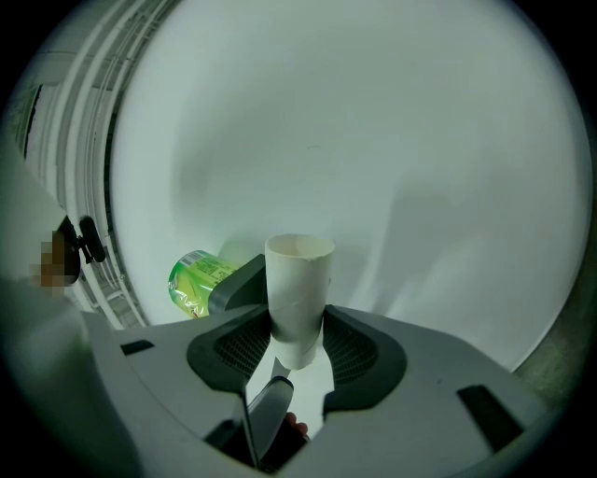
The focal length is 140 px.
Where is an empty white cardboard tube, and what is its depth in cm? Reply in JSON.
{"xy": [297, 293], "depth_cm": 7.1}
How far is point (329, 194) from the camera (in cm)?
13.5
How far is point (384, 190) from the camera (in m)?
0.117
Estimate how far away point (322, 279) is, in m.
0.074
